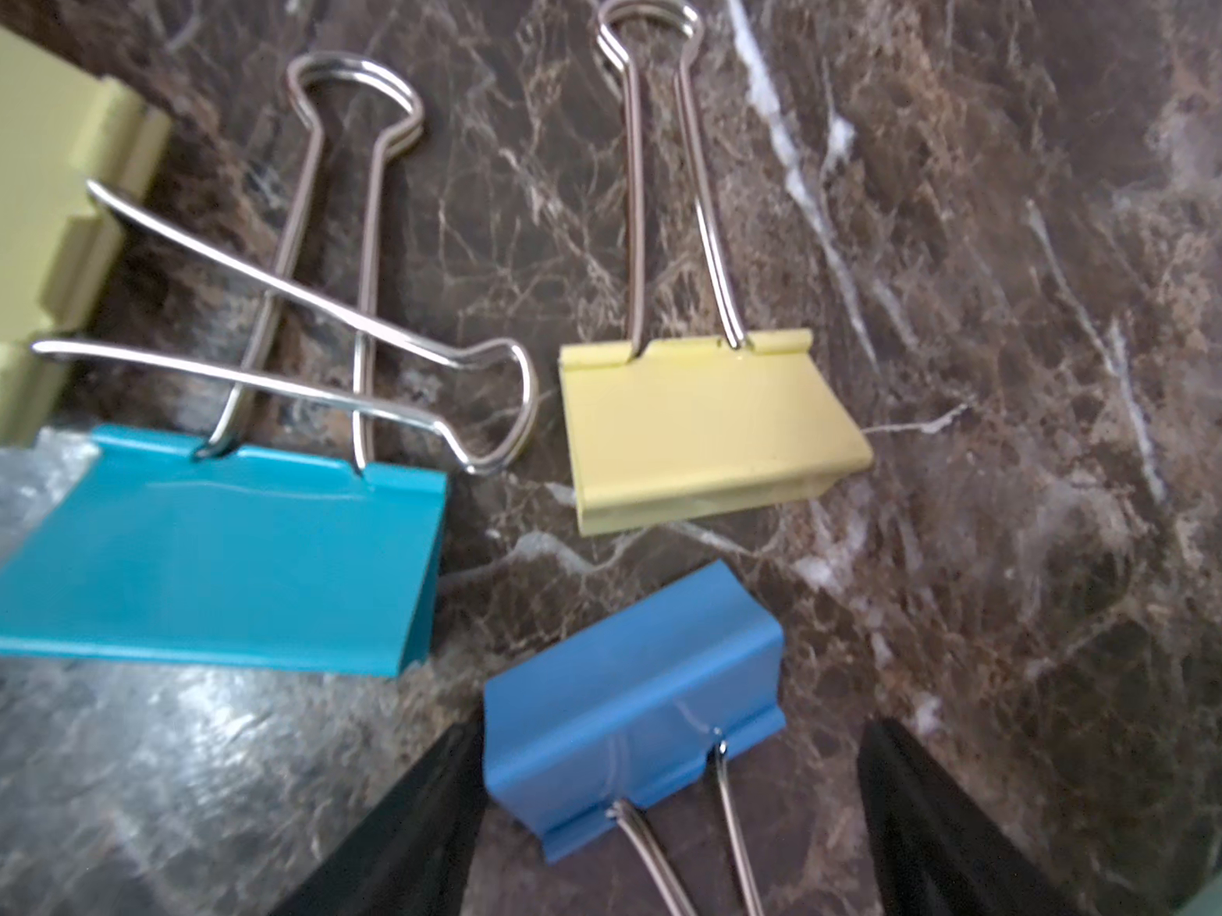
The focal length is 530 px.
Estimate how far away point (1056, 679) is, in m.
0.132
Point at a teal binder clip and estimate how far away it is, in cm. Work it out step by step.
Pixel: (217, 552)
Endpoints: (195, 662), (382, 67)
Span in pixels = √((382 - 195)² + (662 - 67)²) = 624 px
True span ≈ 9.4 cm
Distance from the camera = focal length · true span / span in pixels = 530 · 9.4 / 624 = 8.0 cm
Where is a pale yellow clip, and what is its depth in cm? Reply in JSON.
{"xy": [711, 425], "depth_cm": 9.3}
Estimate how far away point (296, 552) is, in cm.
7.9
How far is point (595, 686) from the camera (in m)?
0.088
